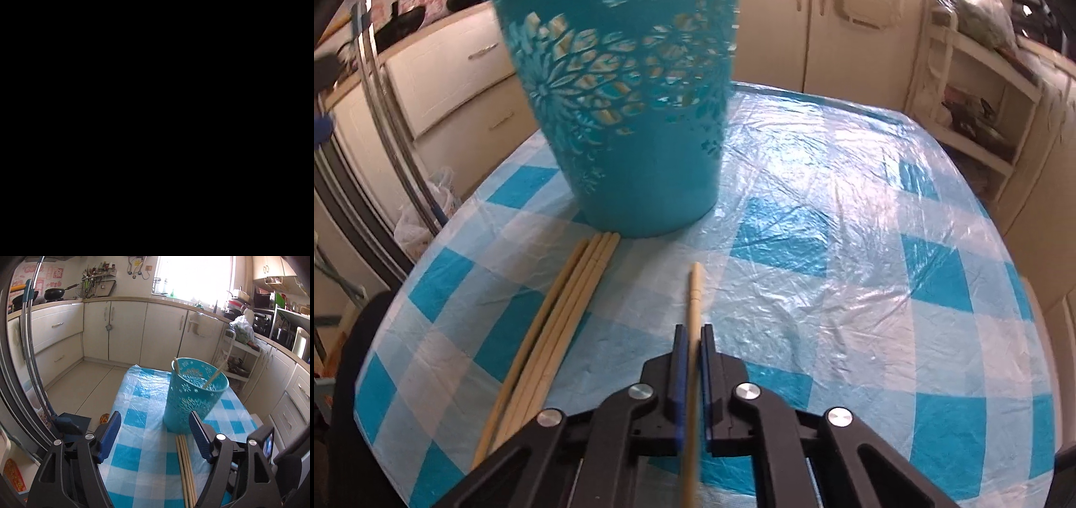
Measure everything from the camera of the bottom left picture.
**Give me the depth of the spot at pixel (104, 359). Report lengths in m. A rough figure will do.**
1.29 m.

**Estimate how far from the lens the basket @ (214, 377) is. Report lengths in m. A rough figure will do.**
0.26 m.

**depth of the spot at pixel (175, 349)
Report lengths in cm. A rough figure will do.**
112 cm.

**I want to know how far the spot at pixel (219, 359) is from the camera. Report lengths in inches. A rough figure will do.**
39 in.

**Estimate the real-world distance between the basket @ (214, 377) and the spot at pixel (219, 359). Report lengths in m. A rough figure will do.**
0.88 m.

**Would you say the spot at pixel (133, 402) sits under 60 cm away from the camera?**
Yes.

